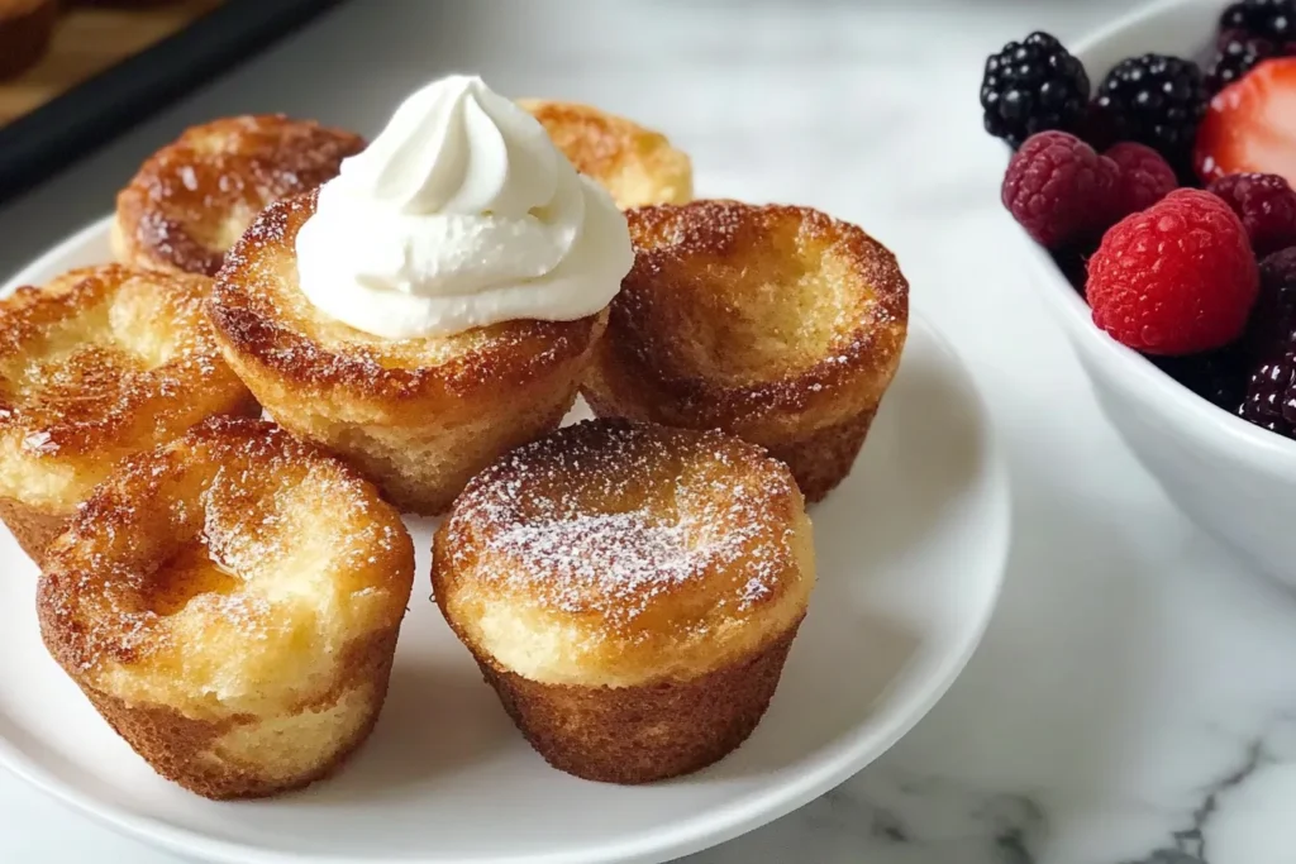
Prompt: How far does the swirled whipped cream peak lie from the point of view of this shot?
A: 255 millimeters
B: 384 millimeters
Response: A

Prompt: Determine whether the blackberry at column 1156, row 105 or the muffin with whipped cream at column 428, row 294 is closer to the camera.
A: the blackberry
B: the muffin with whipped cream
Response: B

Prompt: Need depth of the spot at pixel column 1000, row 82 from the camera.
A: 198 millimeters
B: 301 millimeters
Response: B

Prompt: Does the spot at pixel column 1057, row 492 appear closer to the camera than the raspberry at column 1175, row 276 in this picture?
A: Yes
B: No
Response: B

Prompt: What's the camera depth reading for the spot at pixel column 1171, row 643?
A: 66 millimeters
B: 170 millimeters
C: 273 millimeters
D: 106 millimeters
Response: C

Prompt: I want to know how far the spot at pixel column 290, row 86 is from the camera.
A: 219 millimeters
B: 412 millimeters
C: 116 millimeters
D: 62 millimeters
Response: B

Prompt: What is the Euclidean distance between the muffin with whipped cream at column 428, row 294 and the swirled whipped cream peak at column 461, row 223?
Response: 10 millimeters

